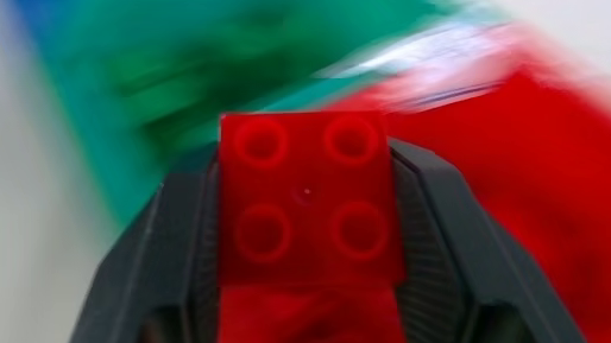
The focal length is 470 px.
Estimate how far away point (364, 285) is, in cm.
7.6
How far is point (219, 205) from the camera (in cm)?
8.1
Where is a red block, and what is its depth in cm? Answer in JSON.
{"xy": [308, 208], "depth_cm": 8.0}
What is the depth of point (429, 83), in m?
0.178
